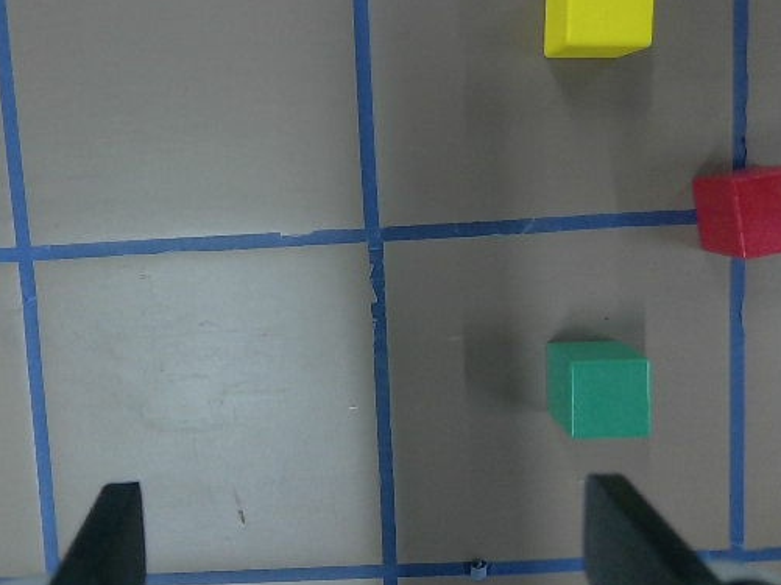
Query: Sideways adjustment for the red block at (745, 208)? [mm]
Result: 249 to the right
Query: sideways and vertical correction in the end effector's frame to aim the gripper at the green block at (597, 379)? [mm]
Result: 166 to the right, then 62 down
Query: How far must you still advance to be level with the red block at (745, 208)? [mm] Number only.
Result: 277
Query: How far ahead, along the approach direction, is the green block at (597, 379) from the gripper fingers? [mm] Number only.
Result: 276
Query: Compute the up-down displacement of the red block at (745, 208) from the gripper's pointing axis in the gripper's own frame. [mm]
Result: 43 up
